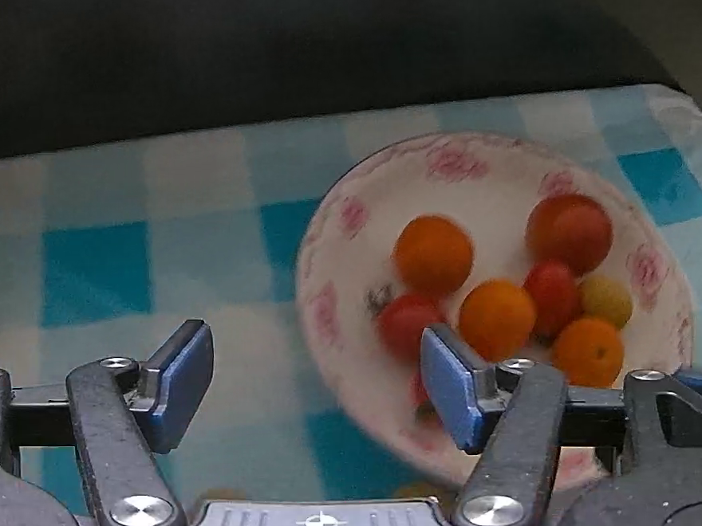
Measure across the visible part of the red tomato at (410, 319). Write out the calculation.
Real size: about 2.6 cm
Edges: (389, 350), (426, 297)
Apparent size = sqrt((426 - 389)^2 + (350 - 297)^2) = 65 px
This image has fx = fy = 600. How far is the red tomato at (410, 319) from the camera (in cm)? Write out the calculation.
Distance from the camera = focal length * real size / apparent size = 600 * 2.6 / 65 = 24.0 cm
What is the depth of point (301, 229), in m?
0.298
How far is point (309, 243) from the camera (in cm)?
25.2
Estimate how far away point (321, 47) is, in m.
0.302
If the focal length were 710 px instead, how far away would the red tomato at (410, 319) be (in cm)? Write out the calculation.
Distance from the camera = focal length * real size / apparent size = 710 * 2.6 / 65 = 28.4 cm
